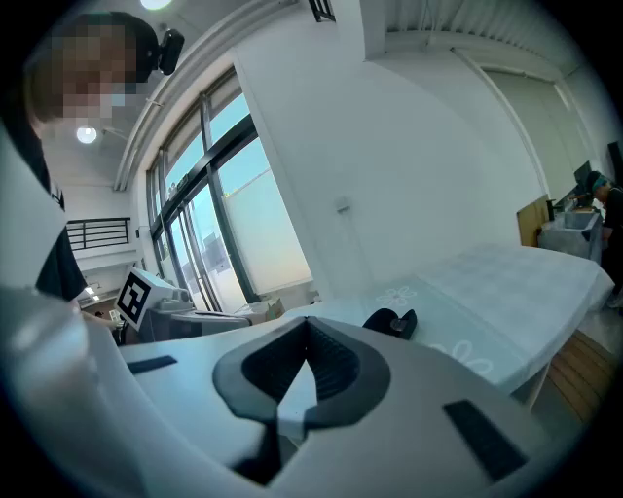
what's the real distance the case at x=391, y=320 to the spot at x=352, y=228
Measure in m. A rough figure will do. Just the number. 0.6
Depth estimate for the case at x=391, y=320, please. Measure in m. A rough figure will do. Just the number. 0.4
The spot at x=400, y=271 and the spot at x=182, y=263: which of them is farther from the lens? spot at x=182, y=263
